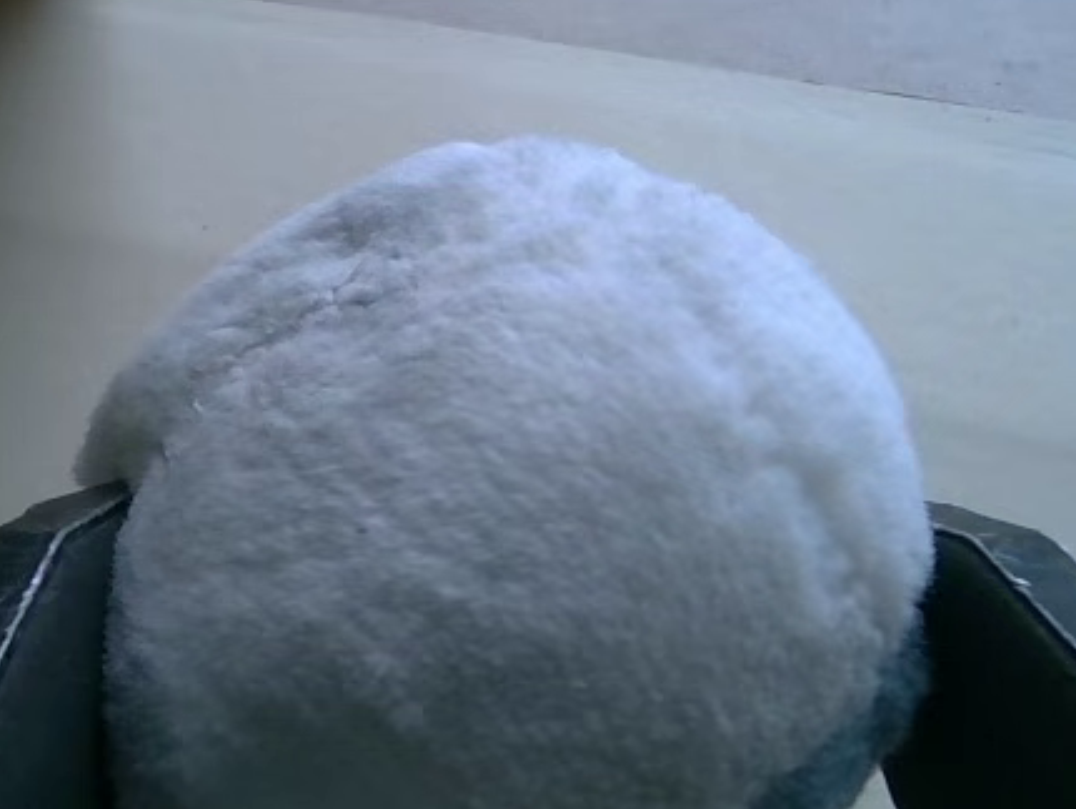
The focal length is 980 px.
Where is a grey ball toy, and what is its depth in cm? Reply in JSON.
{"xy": [496, 557], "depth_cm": 6.5}
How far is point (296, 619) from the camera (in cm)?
6.8
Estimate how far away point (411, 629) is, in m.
0.064
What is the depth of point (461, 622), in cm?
6.4
